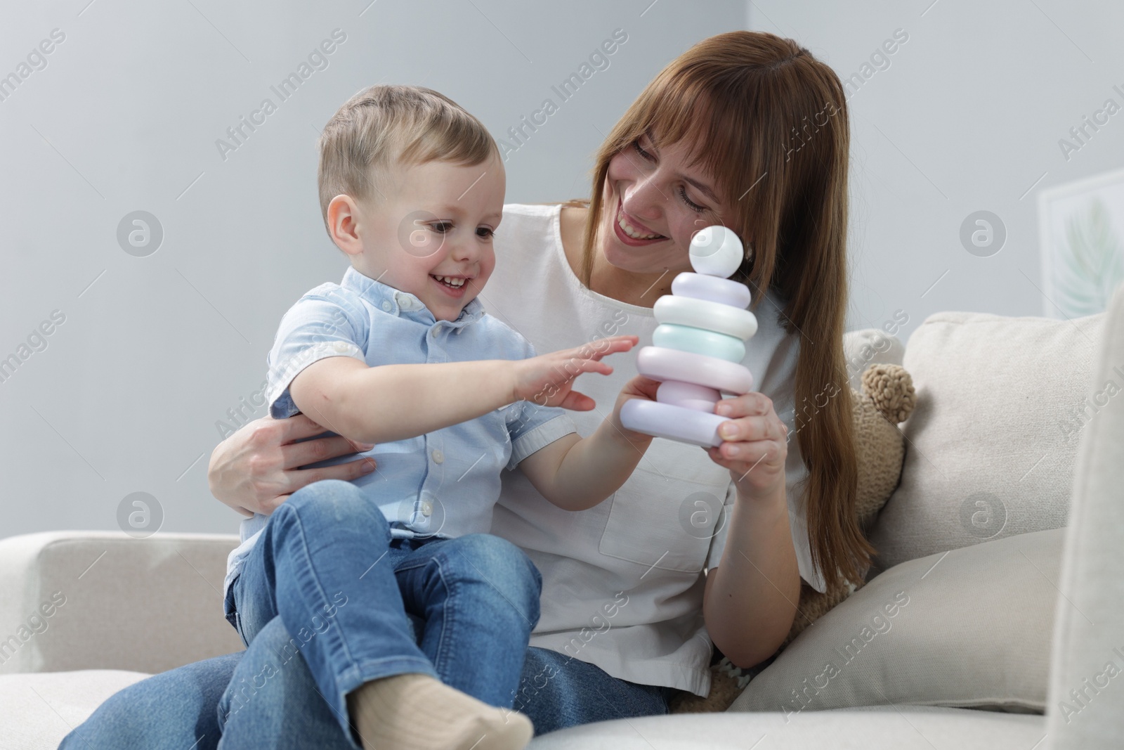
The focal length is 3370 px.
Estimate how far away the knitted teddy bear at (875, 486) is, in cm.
293.5
